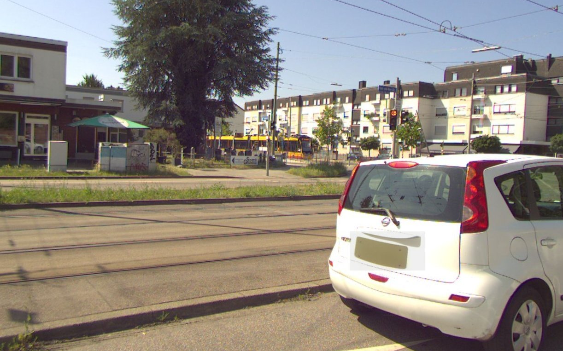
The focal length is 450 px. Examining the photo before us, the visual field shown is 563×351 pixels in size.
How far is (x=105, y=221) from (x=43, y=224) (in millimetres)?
1058

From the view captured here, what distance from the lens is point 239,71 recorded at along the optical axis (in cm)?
3444

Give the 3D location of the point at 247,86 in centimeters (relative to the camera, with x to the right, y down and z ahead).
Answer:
(-313, -769, 4027)

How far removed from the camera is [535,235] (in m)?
3.67

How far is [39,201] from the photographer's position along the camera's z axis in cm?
938

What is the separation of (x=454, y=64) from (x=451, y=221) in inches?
3130

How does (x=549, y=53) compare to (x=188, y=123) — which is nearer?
(x=188, y=123)

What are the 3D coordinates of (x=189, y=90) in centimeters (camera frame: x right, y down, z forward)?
(-765, -672, 3658)

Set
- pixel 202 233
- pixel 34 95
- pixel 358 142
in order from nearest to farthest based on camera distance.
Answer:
pixel 202 233
pixel 34 95
pixel 358 142

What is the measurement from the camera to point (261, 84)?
135ft

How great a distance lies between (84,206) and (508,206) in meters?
8.40

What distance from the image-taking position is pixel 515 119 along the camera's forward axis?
6647cm

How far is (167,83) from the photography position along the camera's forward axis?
118ft

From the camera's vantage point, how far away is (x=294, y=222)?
9.18 m

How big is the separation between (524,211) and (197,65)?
34.9m

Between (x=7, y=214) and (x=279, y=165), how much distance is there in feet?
82.1

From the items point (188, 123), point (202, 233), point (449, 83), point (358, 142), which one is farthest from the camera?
point (358, 142)

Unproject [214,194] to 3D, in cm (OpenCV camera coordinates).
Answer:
(-182, 49, 1216)

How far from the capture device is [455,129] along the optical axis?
72.9 metres

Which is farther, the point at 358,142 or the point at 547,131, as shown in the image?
the point at 358,142

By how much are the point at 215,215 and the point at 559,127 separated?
233ft

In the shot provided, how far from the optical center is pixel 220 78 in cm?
3504

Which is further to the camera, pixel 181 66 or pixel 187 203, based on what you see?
pixel 181 66
